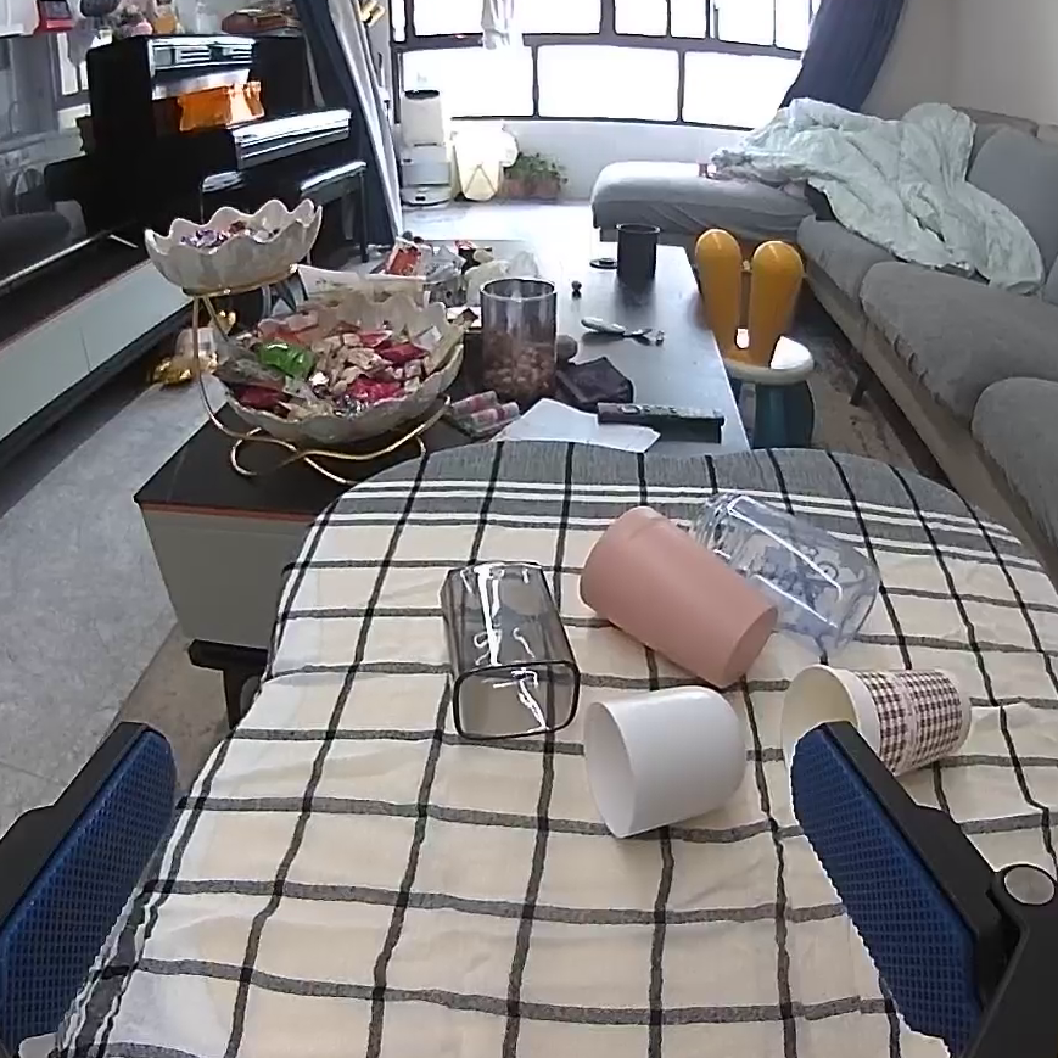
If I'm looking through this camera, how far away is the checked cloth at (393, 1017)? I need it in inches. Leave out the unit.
10.5
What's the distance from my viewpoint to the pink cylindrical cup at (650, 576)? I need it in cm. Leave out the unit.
42.7
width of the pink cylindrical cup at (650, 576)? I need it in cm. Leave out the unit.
6.6
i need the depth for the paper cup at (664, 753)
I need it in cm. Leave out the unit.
31.6
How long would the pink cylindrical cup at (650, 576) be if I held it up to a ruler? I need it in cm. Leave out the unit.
11.6
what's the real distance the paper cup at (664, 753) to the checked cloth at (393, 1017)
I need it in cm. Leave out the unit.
16.8
